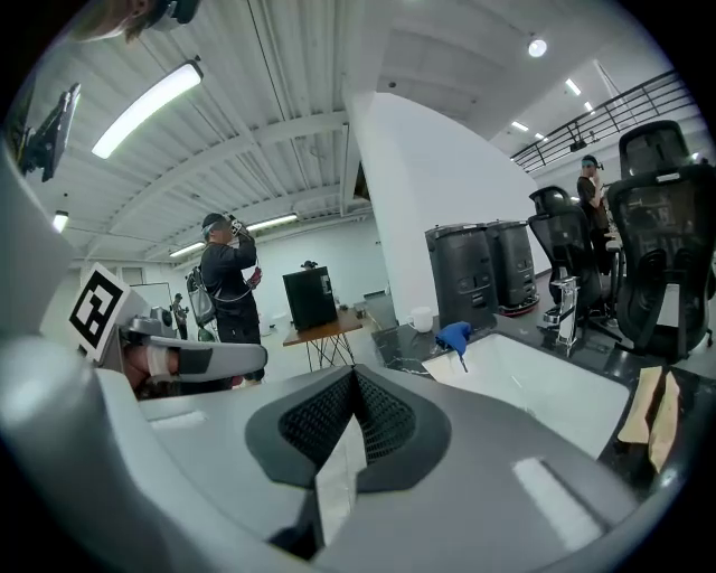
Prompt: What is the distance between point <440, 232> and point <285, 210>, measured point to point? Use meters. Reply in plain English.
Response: Roughly 3.08 m.

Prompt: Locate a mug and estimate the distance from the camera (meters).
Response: <421, 318>, 0.58 m

